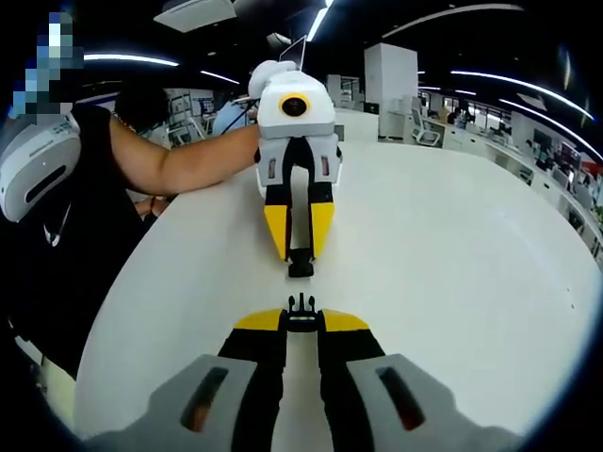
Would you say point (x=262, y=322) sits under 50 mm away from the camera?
No.
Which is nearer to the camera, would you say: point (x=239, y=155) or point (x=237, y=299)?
Point (x=237, y=299).
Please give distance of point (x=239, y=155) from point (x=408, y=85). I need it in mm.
Around 5027 mm.
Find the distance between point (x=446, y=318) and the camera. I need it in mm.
Around 113 mm.
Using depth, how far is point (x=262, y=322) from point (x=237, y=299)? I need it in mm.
Around 65 mm.
